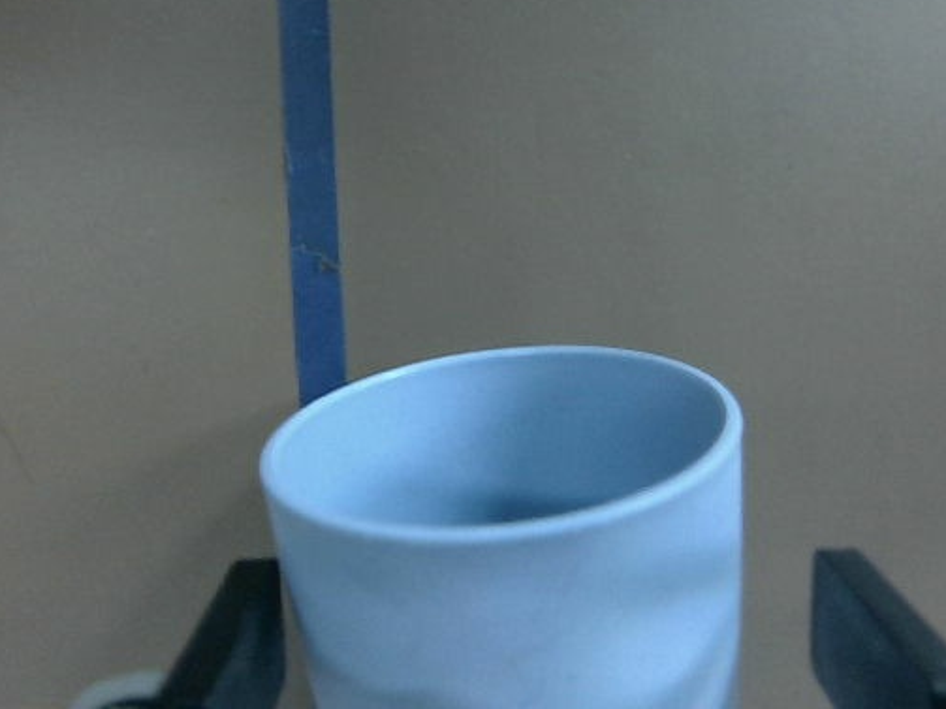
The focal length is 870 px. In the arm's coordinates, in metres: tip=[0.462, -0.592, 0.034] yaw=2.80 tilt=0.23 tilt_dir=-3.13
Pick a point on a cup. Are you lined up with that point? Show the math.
Cup: pixel (510, 559)
Going straight down, the gripper lands at: (540, 575)
Offset right in the picture ≈ -0.015 m
Offset up in the picture ≈ 0.019 m
Picture right, in the arm's axes = (cos(yaw), sin(yaw)) = (cos(2.80), sin(2.80)) = (-0.942, 0.335)
Picture up, in the arm's axes = (-sin(yaw), cos(yaw)) = (-0.335, -0.942)
Move = offset right × picture right + offset up × picture up = -0.015 × (-0.942, 0.335) + 0.019 × (-0.335, -0.942) = (0.008, -0.023) m
Goal = tip + move = (0.462, -0.592) + (0.008, -0.023) = (0.470, -0.615) m
Length of the move = √(0.008² + (-0.023)²) = 0.024 m
Lined up (within 0.02 m)? 0.024 ≥ 0.02, so no
